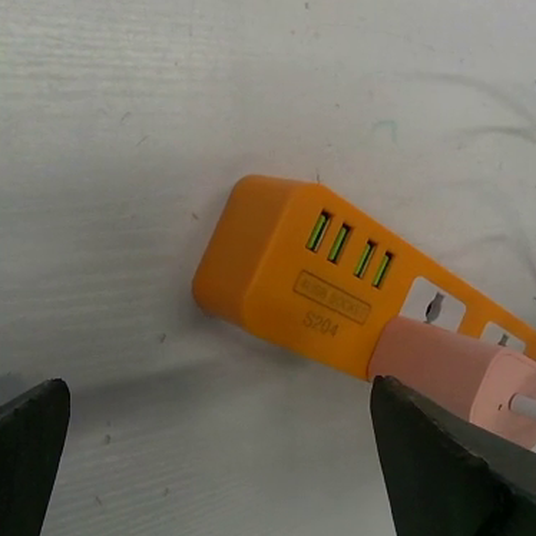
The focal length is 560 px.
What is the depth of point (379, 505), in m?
0.258
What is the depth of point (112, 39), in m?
0.152
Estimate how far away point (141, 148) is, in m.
0.163
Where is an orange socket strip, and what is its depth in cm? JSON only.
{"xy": [297, 268], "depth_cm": 16.5}
